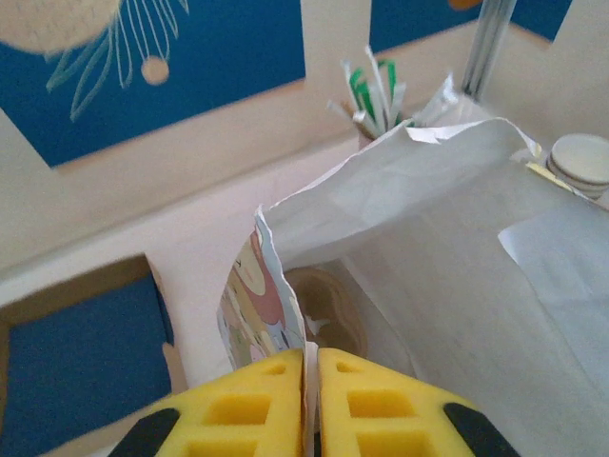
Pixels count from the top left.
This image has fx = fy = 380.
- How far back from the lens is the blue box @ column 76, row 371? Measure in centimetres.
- about 47.3 centimetres
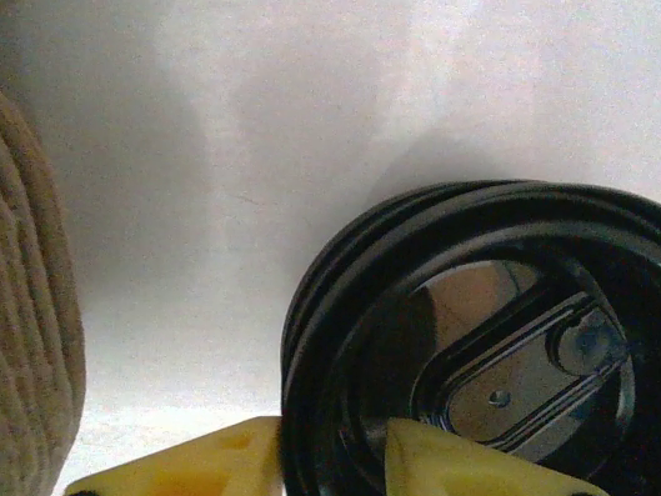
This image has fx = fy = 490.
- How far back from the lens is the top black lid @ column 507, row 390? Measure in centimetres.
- about 10.0 centimetres
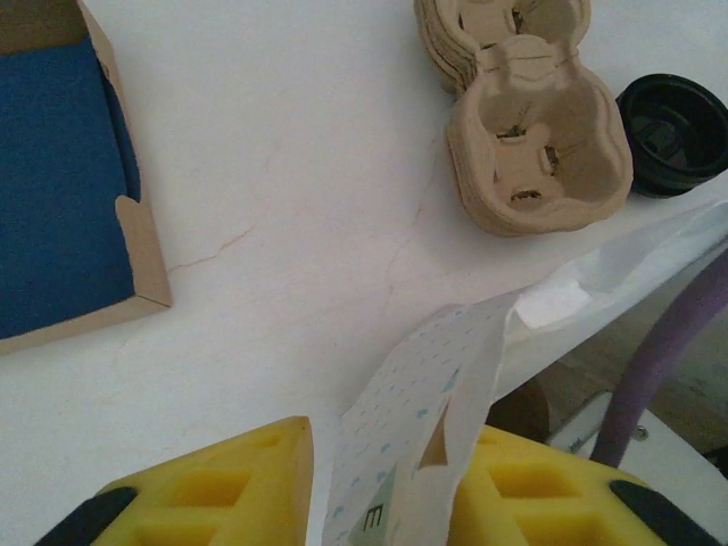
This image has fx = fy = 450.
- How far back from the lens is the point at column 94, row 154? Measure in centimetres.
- about 30.5 centimetres
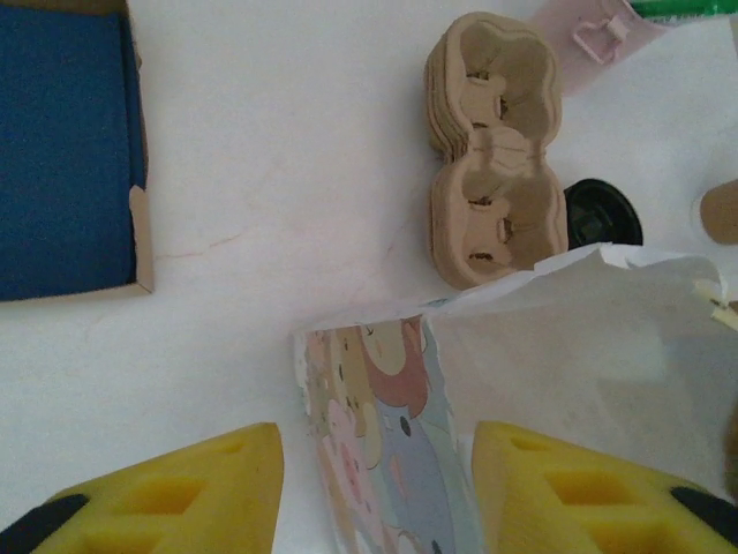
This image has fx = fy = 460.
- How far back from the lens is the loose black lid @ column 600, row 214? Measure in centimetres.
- about 43.0 centimetres
